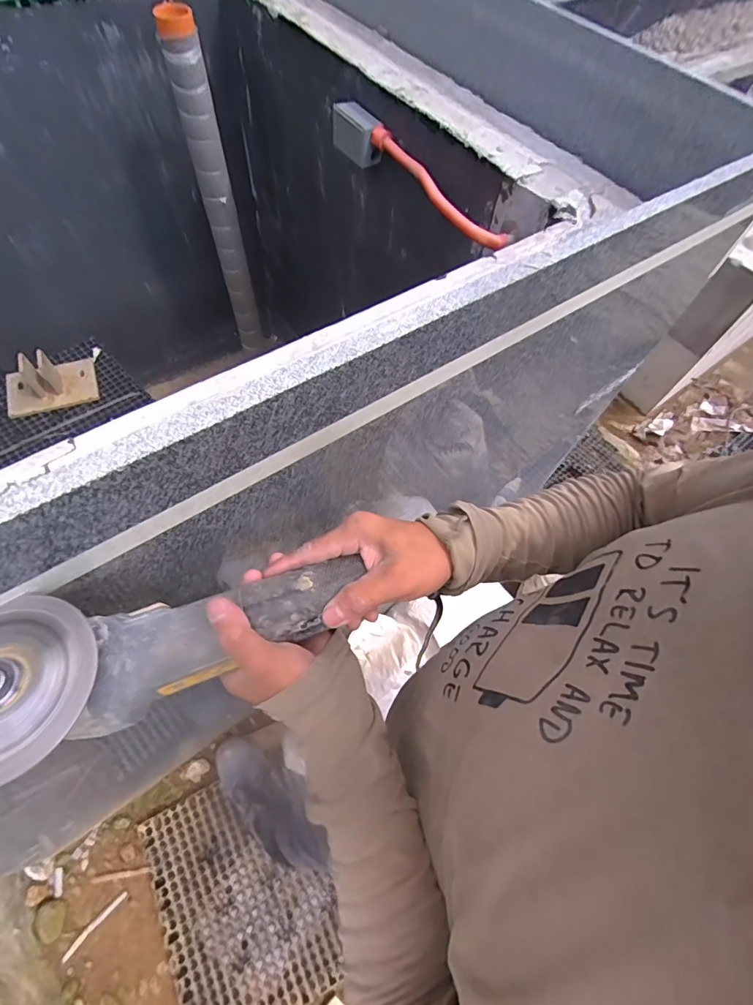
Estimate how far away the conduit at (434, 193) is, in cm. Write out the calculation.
Edges: (370, 135), (504, 248)
Actual span ≈ 32.6 cm
Apparent span = √((504 − 370)² + (248 − 135)²) = 175 px
Focal length ≈ 440 px
Depth = focal length × actual span ÷ apparent span = 440 × 32.6 ÷ 175 = 82.0 cm
